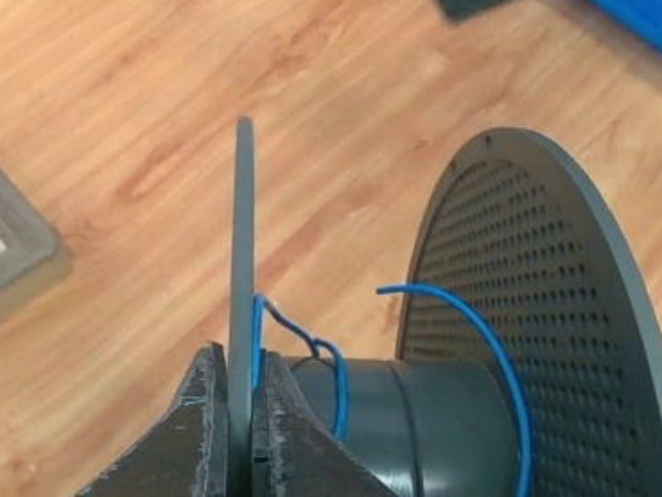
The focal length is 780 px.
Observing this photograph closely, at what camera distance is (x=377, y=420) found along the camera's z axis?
0.169m

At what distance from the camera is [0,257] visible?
37.2 cm

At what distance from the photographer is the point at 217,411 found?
108 millimetres

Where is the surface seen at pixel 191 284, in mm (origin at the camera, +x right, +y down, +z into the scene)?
(-73, 19, 397)

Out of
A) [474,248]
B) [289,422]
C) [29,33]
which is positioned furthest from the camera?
[29,33]

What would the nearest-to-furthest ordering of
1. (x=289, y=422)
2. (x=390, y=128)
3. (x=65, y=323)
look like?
1. (x=289, y=422)
2. (x=65, y=323)
3. (x=390, y=128)

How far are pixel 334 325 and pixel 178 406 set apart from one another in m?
0.280

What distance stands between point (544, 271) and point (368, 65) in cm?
35.0

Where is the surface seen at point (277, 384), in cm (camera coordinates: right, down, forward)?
(-0.9, 2.1, 12.0)

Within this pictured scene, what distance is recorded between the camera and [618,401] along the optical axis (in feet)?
0.422

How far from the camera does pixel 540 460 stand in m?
0.154

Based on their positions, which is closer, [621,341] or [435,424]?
[621,341]

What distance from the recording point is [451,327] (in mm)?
207

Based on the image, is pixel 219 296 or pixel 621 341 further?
pixel 219 296

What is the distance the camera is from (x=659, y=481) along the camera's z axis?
0.382 feet

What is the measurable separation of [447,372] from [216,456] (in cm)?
9.9

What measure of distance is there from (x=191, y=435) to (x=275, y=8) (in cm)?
45.7

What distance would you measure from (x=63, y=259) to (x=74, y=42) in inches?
7.03

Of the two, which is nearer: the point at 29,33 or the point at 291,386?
the point at 291,386

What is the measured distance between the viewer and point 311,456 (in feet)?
0.303

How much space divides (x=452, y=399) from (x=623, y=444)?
0.053 metres

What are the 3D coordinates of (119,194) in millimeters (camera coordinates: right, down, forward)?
(-119, -30, 427)

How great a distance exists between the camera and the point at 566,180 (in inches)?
6.04
